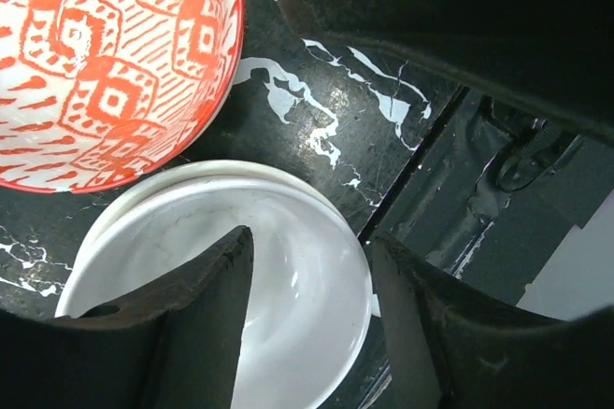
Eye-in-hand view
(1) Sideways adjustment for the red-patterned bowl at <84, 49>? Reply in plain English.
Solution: 3.7 in left to line up with the red-patterned bowl at <84, 49>.
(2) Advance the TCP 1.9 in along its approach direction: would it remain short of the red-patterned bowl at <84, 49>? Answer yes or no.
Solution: yes
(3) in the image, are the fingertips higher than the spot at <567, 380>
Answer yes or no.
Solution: Yes.
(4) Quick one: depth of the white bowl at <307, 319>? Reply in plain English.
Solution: Roughly 6.4 in.
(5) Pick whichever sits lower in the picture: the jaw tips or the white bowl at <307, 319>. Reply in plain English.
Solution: The white bowl at <307, 319> is lower in the picture.
